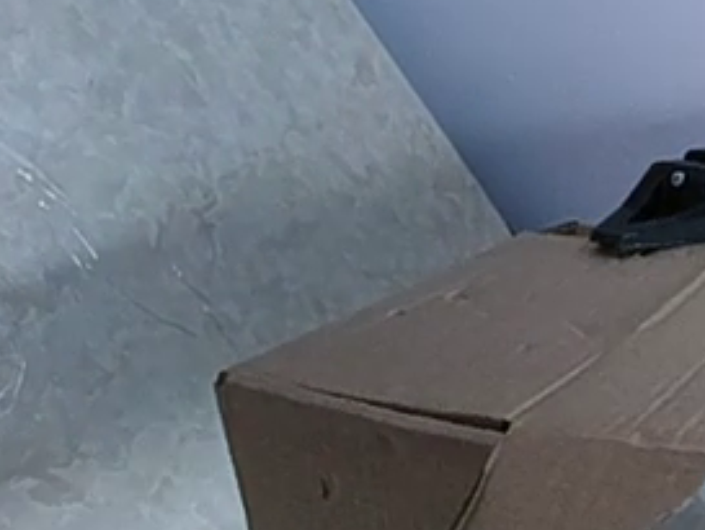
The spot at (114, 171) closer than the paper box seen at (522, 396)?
No

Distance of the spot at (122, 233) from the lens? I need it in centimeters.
Roughly 50.7cm from the viewpoint.

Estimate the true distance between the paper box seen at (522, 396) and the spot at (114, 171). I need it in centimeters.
~37.3cm

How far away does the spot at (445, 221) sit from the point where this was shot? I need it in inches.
Maybe 31.5in.

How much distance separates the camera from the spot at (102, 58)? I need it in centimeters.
Somewhere near 56.9cm.

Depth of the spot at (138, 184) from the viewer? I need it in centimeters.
Around 53.8cm.

